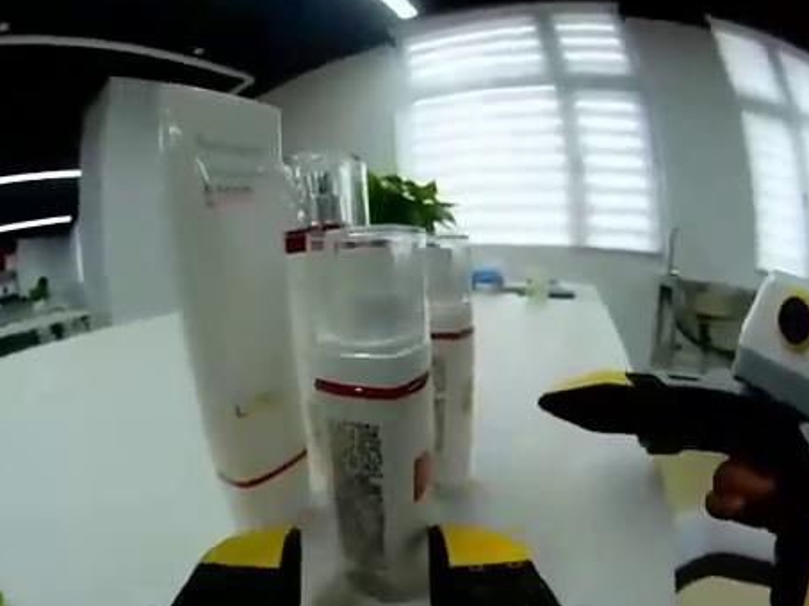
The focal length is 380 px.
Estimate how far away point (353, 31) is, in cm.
204.9
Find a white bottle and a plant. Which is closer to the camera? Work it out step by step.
White bottle: pixel (373, 350), depth ≈ 9.1 cm
Plant: pixel (398, 200), depth ≈ 90.0 cm
Compare the depths: 9.1 < 90.0
Answer: white bottle
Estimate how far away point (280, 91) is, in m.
2.633
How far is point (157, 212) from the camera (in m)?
2.395
